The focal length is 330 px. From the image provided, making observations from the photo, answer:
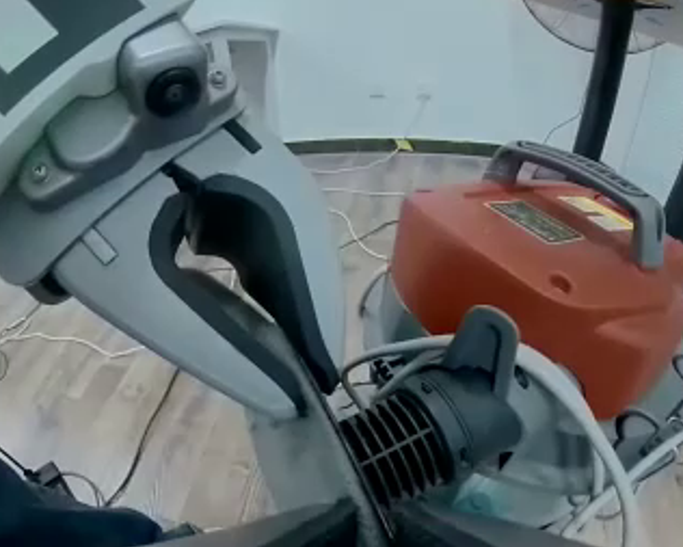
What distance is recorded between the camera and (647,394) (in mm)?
154

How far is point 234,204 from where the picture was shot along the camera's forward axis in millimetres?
124

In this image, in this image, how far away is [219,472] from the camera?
482 millimetres

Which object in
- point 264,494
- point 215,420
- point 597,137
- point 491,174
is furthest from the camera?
point 597,137

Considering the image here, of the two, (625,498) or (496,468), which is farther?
(496,468)

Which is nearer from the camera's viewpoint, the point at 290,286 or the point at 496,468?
the point at 290,286

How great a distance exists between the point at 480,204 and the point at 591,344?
118 mm

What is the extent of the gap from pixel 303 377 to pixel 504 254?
0.117m

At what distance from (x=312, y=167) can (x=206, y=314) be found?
1.789 m

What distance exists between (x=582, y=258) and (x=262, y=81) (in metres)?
2.004

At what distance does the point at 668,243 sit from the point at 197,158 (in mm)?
318

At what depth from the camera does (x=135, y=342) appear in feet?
2.534

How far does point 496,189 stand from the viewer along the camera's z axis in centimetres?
23.5

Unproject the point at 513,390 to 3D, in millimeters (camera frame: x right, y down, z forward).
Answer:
(83, 54, 136)

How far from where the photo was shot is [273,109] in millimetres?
1893

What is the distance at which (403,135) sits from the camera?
190.5 cm

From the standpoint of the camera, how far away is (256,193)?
0.392 ft

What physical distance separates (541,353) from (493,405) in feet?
0.127

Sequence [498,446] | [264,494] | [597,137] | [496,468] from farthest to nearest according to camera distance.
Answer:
[597,137] > [264,494] > [496,468] > [498,446]

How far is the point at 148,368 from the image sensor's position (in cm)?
69.4

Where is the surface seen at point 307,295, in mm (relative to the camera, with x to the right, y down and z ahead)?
(-13, 8, 122)

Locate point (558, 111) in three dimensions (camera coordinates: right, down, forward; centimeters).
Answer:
(119.9, -98.6, 160.4)

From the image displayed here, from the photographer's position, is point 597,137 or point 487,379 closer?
point 487,379
